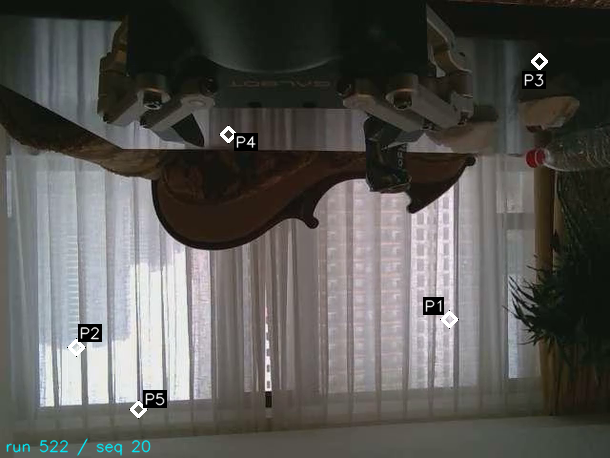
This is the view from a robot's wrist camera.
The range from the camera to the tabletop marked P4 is 0.6 m.
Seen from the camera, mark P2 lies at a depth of 2.4 m.
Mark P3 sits 0.3 m from the camera.
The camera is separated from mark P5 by 2.5 m.
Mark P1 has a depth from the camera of 2.6 m.
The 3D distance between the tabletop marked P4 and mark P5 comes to 2.6 m.
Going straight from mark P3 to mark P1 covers 2.6 m.
